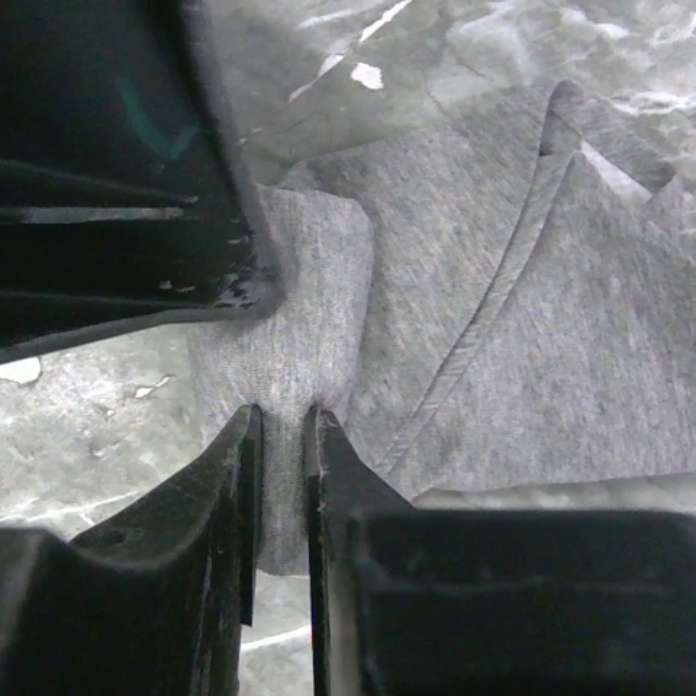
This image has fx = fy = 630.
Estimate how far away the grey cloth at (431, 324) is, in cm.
16.3
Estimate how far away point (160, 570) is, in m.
0.049
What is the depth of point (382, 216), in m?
0.167
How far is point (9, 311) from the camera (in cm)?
9.9
